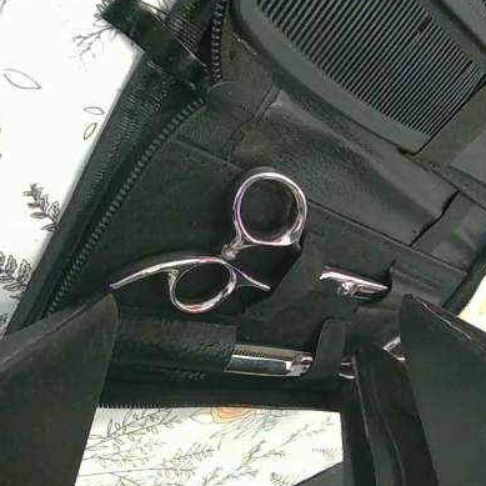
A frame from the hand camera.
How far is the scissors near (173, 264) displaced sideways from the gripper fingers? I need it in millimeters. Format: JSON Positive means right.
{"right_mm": -25}
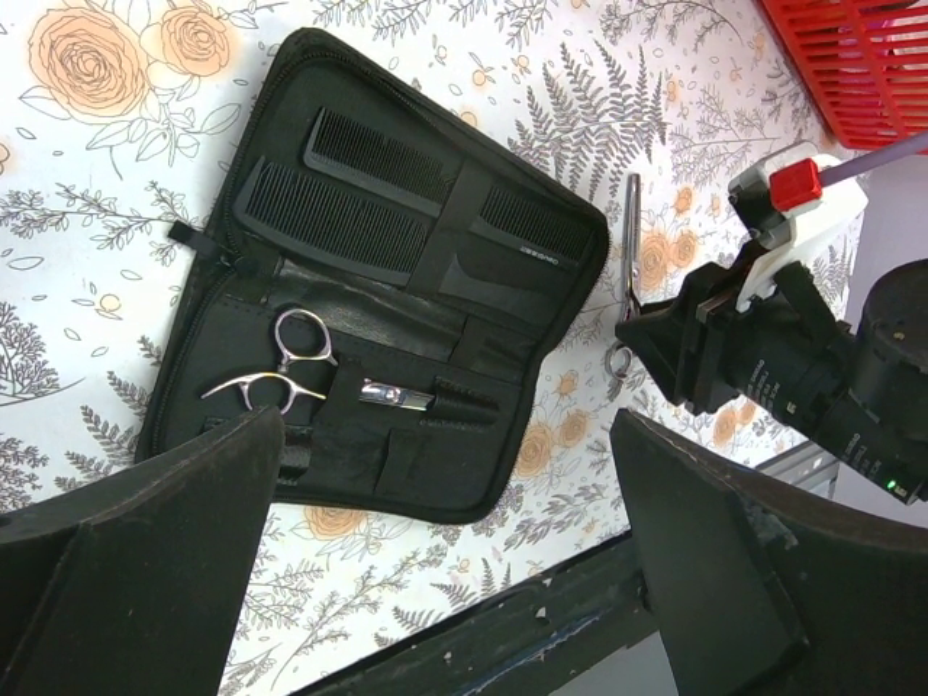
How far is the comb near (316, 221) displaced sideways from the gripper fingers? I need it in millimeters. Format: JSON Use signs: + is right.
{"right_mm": -62}
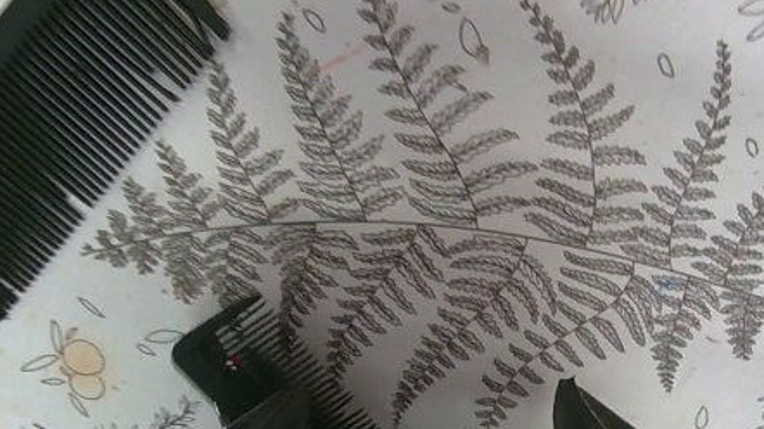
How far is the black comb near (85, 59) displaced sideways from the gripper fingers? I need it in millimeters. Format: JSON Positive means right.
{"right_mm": -71}
